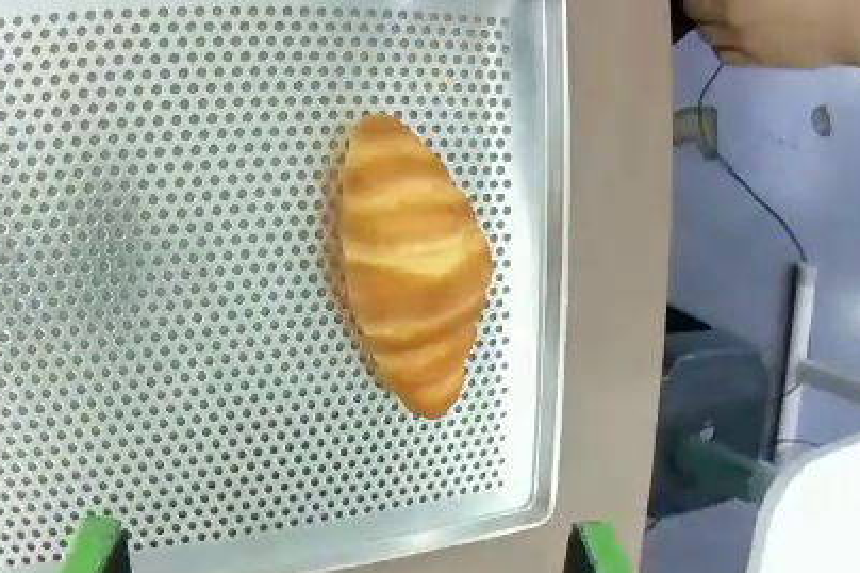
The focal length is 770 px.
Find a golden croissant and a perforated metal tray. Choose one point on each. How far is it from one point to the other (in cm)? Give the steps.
Golden croissant: at (411, 263), depth ~ 32.7 cm
Perforated metal tray: at (90, 222), depth ~ 32.9 cm
Offset in the image plane ~ 14.3 cm
Depth offset = 32.9 - 32.7 = 0.2 cm
Distance = sqrt(offset in the image plane**2 + depth offset**2) = sqrt(14.3**2 + 0.2**2) = 14.3 cm
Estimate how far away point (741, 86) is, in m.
1.522
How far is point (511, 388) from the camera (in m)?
0.412
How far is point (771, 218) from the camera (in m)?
1.621
